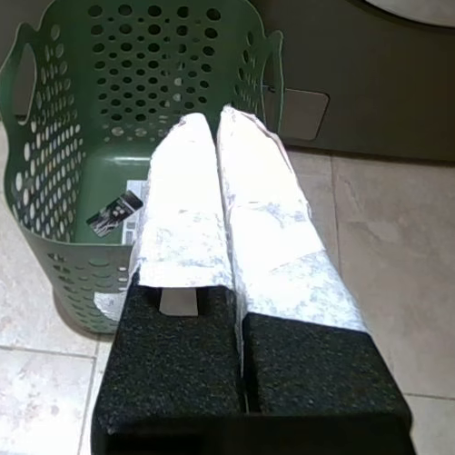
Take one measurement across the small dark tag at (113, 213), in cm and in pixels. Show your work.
Actual span ≈ 8.8 cm
Edge pixels: (93, 230), (135, 196)
Apparent span = √((135 - 93)² + (230 - 196)²) = 54 px
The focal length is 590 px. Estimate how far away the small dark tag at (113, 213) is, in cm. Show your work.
Distance from the camera = focal length × actual span / apparent span = 590 × 8.8 / 54 = 96.1 cm
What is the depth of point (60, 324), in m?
0.815
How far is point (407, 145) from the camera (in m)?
0.960
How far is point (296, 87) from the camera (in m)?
0.896
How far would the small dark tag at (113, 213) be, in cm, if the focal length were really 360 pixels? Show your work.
Distance from the camera = focal length × actual span / apparent span = 360 × 8.8 / 54 = 58.7 cm
